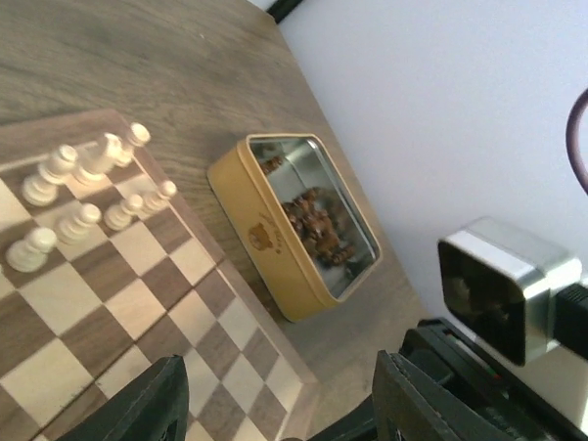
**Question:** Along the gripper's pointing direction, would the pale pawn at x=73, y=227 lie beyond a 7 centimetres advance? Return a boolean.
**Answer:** True

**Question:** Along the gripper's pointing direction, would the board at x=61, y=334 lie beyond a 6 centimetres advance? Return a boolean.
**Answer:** True

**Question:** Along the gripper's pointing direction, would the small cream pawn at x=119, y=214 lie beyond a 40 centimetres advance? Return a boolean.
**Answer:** False

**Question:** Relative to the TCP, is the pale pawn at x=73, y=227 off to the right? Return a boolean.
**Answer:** False

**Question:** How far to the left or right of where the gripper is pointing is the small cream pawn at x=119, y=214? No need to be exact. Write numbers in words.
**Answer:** Ten centimetres left.

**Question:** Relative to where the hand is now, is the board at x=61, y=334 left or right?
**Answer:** Left.

